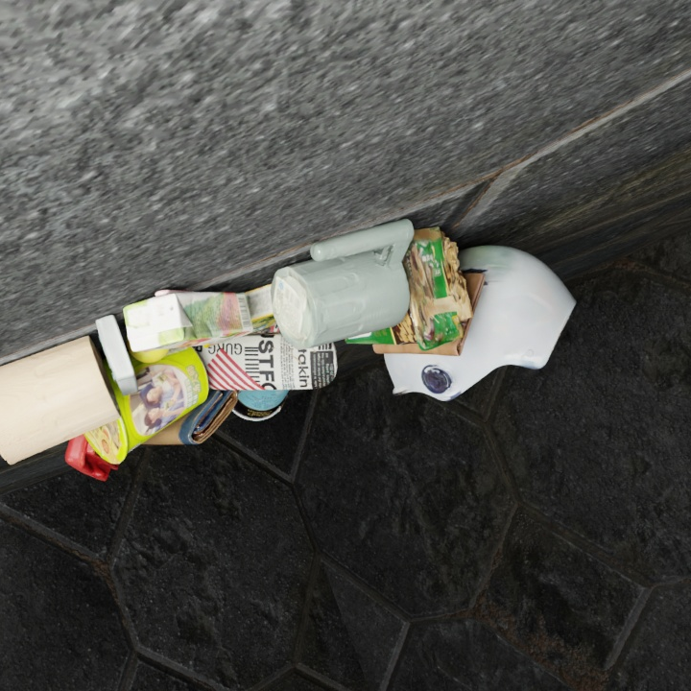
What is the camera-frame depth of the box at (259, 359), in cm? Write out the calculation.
Opposite edges: (203, 363), (337, 361)
Real span parallel to the image plane ≈ 14.9 cm
Apparent span = √((337 − 203)² + (363 − 361)²) = 134 px
Focal length ≈ 880 px
Depth = focal length × real span / apparent span = 880 × 14.9 / 134 = 97.9 cm
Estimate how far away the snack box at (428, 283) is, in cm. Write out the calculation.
Opposite edges: (426, 227), (426, 353)
Real span parallel to the image plane ≈ 13.1 cm
Apparent span = 353 − 227 = 126 px
Depth = focal length × real span / apparent span = 880 × 13.1 / 126 = 91.5 cm
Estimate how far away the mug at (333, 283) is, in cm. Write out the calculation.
Opposite edges: (272, 307), (405, 271)
Real span parallel to the image plane ≈ 12.6 cm
Apparent span = √((405 − 272)² + (307 − 271)²) = 138 px
Depth = focal length × real span / apparent span = 880 × 12.6 / 138 = 80.3 cm
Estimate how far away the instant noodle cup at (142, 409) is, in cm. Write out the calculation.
Opposite edges: (88, 443), (201, 359)
Real span parallel to the image plane ≈ 14.9 cm
Apparent span = √((201 − 88)² + (443 − 359)²) = 141 px
Depth = focal length × real span / apparent span = 880 × 14.9 / 141 = 93.0 cm
